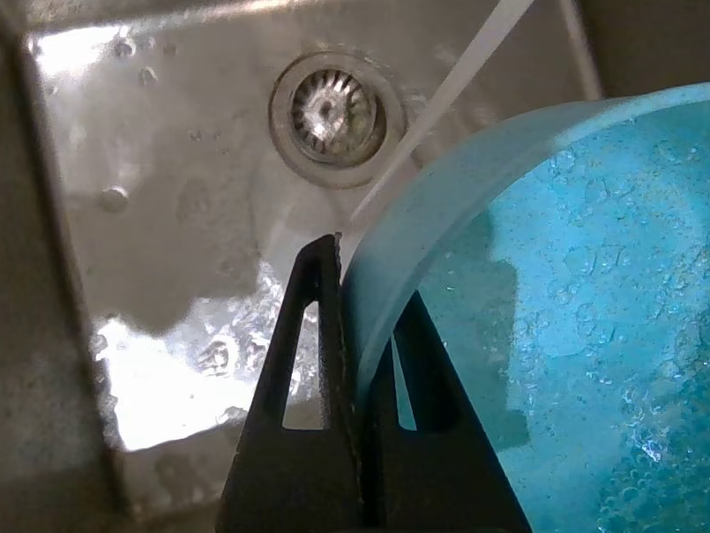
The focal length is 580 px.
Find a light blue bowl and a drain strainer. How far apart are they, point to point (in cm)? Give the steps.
Light blue bowl: pixel (616, 241), depth ≈ 14.9 cm
Drain strainer: pixel (334, 101), depth ≈ 47.2 cm
Offset across the image ≈ 14.4 cm
Depth offset = 47.2 − 14.9 = 32.3 cm
Straight-line distance = √(offset across the image² + depth offset²) = √(14.4² + 32.3²) = 35.4 cm
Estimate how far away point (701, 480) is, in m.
0.15
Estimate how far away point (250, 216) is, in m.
0.45
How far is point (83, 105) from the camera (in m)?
0.44
